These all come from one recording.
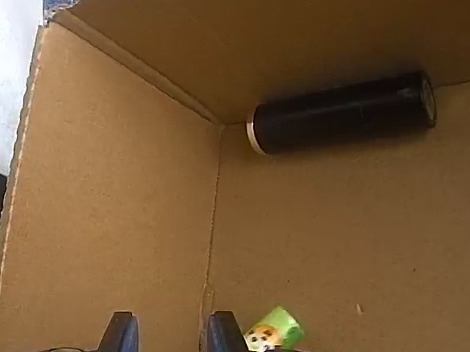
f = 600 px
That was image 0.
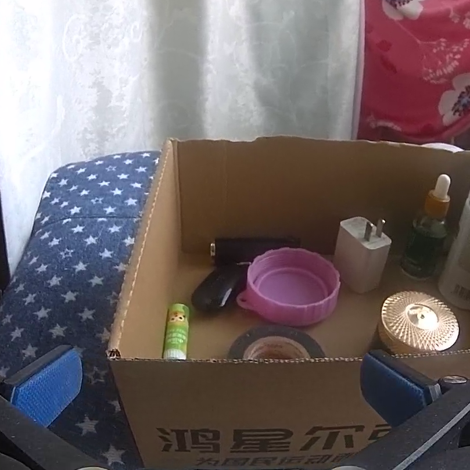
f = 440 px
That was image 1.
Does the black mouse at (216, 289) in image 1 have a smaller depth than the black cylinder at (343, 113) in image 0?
No.
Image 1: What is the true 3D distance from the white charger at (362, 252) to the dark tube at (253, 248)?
3.6 in.
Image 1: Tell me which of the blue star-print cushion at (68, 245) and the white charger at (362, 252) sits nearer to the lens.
The white charger.
